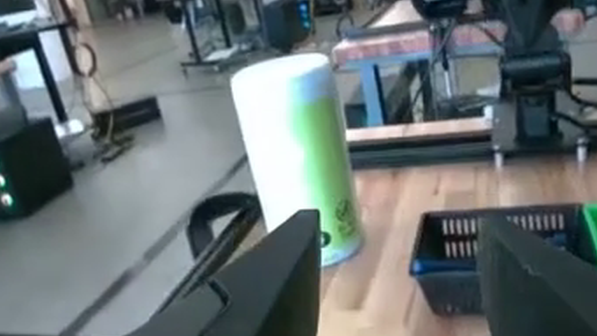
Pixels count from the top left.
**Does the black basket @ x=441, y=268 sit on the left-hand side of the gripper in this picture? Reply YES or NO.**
NO.

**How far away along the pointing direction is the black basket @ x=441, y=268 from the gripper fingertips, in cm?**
33.1

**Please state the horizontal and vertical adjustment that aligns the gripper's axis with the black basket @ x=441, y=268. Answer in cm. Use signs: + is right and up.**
[6.8, -20.9]

